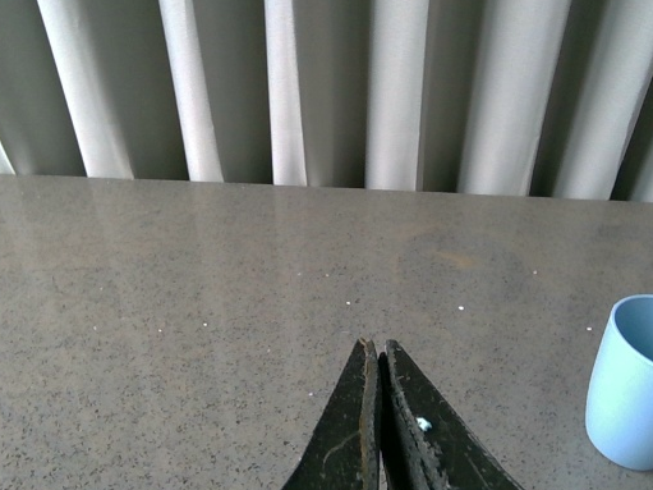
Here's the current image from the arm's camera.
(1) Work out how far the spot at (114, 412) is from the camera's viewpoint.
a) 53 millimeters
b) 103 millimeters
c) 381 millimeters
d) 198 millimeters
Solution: c
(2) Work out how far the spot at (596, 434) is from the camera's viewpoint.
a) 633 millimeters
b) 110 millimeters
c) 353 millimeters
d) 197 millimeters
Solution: c
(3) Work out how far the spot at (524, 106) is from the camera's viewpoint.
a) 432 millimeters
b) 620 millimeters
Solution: b
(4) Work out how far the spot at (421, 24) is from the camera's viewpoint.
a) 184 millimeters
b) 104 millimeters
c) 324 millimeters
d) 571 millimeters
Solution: d
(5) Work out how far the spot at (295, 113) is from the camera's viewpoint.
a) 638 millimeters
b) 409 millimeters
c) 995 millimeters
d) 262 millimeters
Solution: a
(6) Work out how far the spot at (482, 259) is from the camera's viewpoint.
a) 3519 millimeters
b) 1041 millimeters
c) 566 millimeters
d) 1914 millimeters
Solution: c
